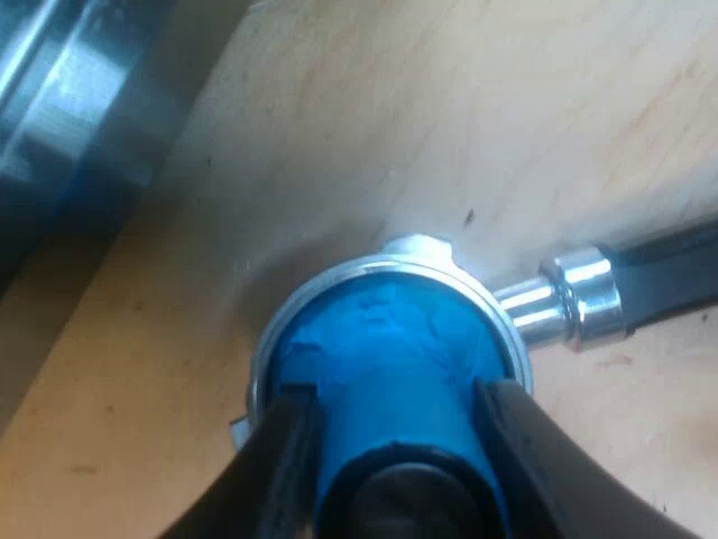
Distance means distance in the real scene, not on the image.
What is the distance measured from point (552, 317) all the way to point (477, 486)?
85 millimetres

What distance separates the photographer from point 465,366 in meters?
0.12

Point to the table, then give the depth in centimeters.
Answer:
(370, 124), 17.3 centimeters

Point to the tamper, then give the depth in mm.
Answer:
(381, 337), 119 mm

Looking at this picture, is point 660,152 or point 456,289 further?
point 660,152

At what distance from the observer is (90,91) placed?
11.8 centimetres

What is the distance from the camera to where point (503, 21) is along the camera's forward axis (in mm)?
176

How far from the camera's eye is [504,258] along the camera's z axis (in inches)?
7.08

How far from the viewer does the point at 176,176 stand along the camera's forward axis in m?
0.17

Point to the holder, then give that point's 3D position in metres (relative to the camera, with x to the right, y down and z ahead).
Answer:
(337, 274), at (-0.006, -0.002, 0.135)

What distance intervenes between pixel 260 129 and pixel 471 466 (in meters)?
0.11

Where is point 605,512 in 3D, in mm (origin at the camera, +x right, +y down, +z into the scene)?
(27, 25, 77)

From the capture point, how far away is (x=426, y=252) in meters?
0.15

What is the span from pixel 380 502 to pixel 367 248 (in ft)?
0.32

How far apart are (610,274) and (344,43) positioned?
8.6 centimetres

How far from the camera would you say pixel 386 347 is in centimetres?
11.6

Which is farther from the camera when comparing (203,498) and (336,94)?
(336,94)

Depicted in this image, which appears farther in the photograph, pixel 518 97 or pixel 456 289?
pixel 518 97

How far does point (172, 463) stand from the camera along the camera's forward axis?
0.560 ft

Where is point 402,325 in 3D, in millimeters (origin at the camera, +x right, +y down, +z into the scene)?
(6, 7, 123)
